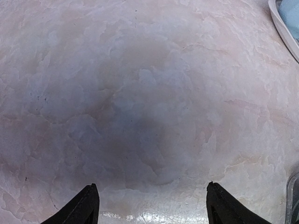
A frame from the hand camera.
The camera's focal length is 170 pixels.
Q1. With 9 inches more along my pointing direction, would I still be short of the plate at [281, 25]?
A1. no

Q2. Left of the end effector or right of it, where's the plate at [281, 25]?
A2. right

